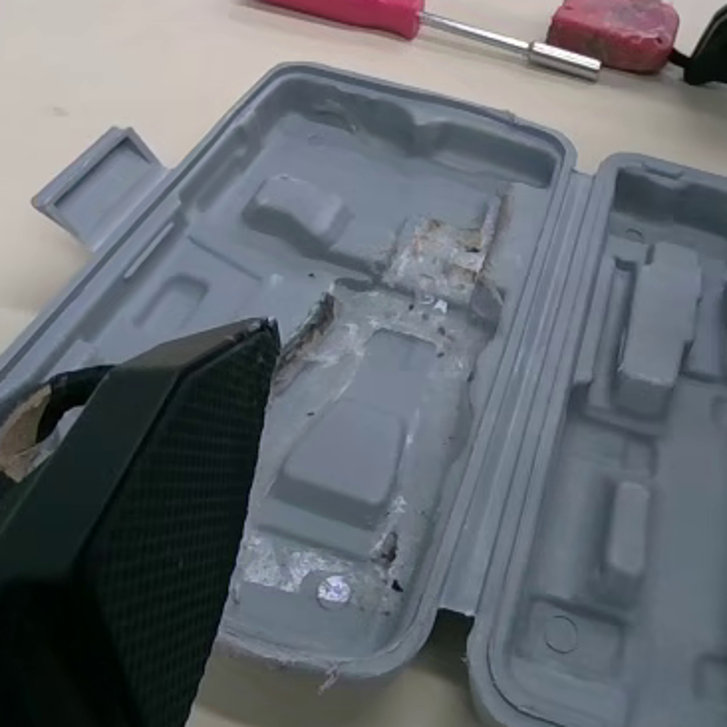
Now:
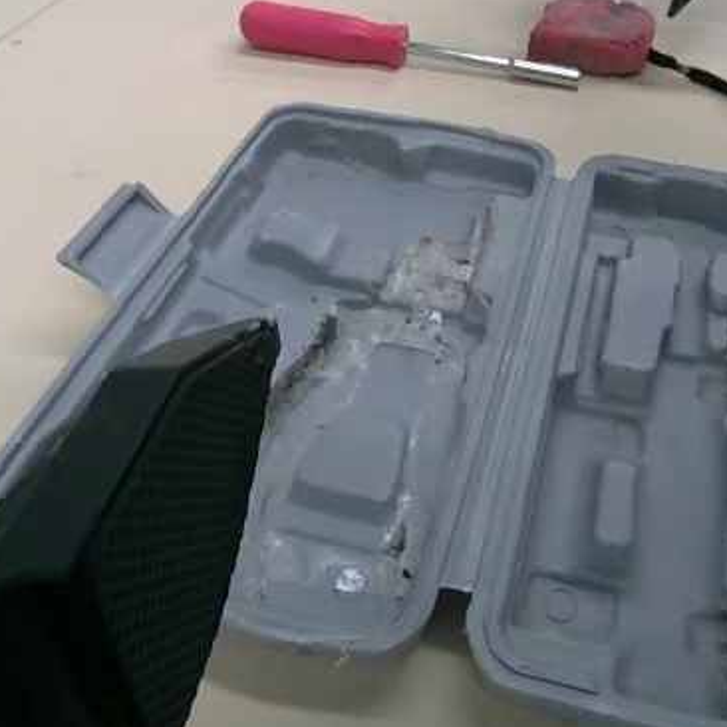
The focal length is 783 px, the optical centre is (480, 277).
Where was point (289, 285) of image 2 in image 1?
[285, 256]
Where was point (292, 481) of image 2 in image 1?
[276, 474]
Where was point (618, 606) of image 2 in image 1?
[625, 641]
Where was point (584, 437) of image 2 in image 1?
[595, 452]
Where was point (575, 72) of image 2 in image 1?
[595, 63]
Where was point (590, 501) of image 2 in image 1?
[600, 523]
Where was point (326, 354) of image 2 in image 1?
[321, 336]
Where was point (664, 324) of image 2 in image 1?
[685, 338]
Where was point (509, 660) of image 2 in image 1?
[513, 697]
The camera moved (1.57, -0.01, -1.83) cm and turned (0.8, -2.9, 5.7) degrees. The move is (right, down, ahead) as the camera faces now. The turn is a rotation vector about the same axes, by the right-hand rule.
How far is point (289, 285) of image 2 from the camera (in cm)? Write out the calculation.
In image 1: (285, 256)
Lens distortion: small
Corrected for the turn = (285, 256) rotated by (-0.8, 2.9, -5.7) degrees = (326, 284)
Parallax in x = 326 - 289 = 37 px
Pixels from centre = 326 - 480 = -154 px
Depth = (focal length * move right - pixels from centre * move ahead) / parallax = (783 * 1.57 - (-154) * (-1.83)) / 37 = (1229.31 - 281.82) / 37 = 947.49 / 37 = 25.6 cm
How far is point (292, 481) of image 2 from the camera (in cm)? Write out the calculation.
In image 1: (276, 474)
Lens distortion: small
Corrected for the turn = (276, 474) rotated by (-0.8, 2.9, -5.7) degrees = (338, 501)
Parallax in x = 338 - 292 = 46 px
Pixels from centre = 338 - 480 = -142 px
Depth = (focal length * move right - pixels from centre * move ahead) / parallax = (783 * 1.57 - (-142) * (-1.83)) / 46 = (1229.31 - 259.86) / 46 = 969.45 / 46 = 21.1 cm
